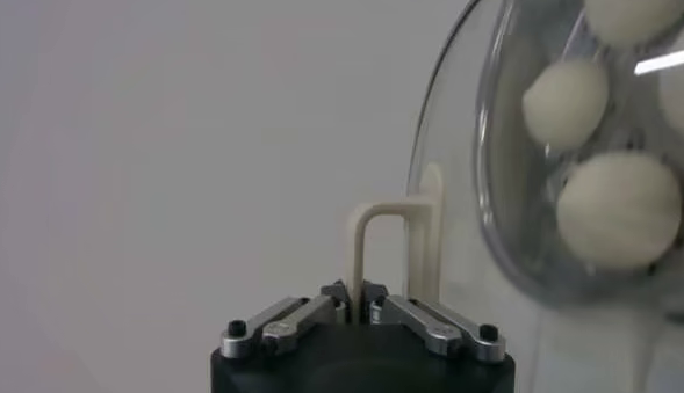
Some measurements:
How far does the camera sit from the point at (285, 172)? I need it in cm.
58.9
How far does the camera sit from the point at (235, 298)? I need it in cm.
59.0
How far does the camera sit from the point at (195, 252)? I need it in cm.
59.0
